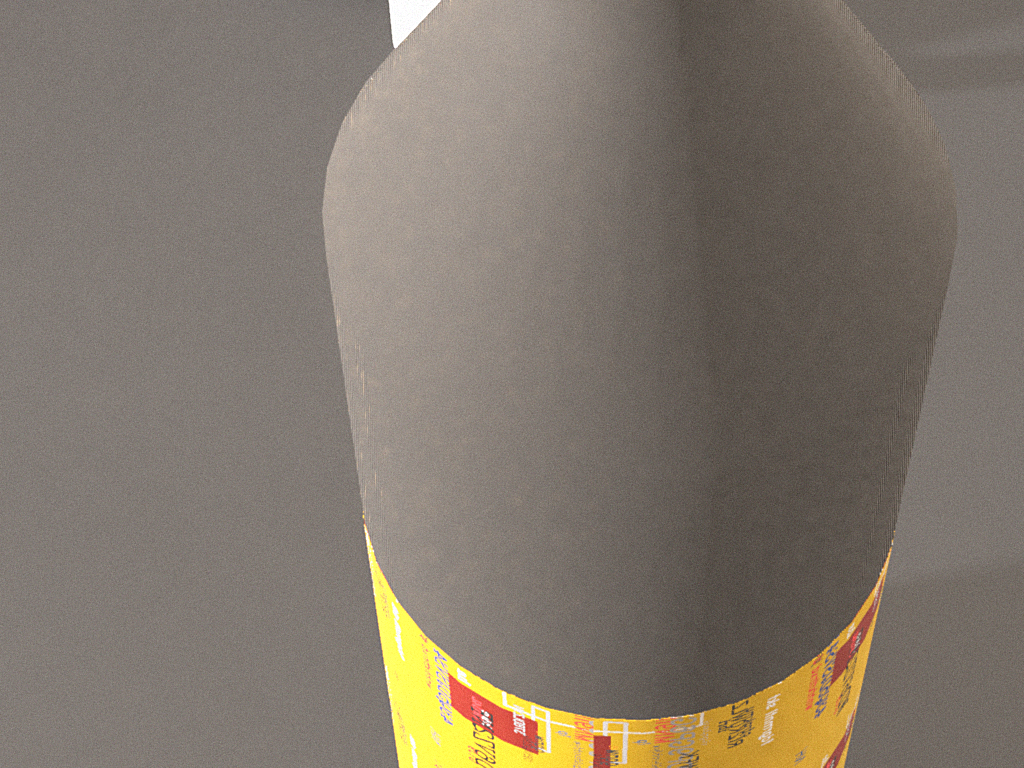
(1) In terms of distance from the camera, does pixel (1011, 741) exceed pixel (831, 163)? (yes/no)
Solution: yes
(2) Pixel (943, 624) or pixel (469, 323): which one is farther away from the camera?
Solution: pixel (943, 624)
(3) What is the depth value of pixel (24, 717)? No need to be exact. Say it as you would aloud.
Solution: five hundred eighty-five millimetres
